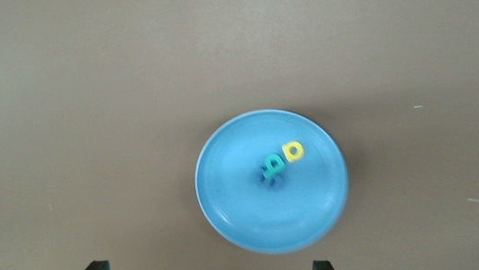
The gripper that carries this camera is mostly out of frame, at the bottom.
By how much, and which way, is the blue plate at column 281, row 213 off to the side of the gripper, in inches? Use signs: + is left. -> -2.9
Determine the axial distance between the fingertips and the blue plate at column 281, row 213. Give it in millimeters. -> 304
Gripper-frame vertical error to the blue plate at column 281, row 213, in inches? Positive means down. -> 2.7
